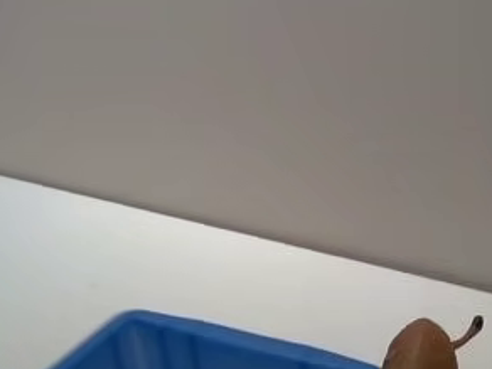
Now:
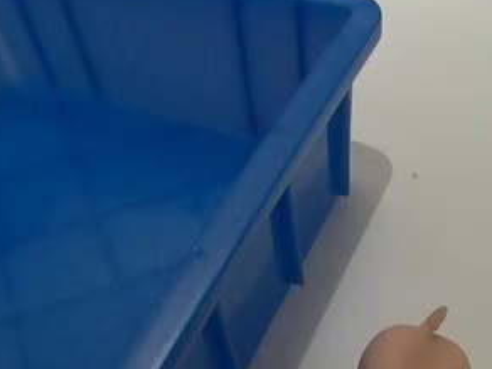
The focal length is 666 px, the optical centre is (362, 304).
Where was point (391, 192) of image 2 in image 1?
out of view
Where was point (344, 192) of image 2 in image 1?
out of view
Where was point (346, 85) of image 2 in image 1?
out of view
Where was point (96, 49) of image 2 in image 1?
out of view
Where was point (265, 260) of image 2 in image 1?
out of view
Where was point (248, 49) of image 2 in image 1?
out of view
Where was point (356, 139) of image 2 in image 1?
out of view
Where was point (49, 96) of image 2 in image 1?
out of view
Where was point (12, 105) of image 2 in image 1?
out of view
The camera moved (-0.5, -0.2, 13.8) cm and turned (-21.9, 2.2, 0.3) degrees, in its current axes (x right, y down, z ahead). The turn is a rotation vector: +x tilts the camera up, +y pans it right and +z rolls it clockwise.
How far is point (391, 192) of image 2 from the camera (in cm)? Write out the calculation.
Match in image 1: out of view, so can't triangulate
Depth ≈ 26.8 cm
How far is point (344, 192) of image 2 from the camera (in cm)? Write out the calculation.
Match in image 1: out of view, so can't triangulate
Depth ≈ 26.3 cm
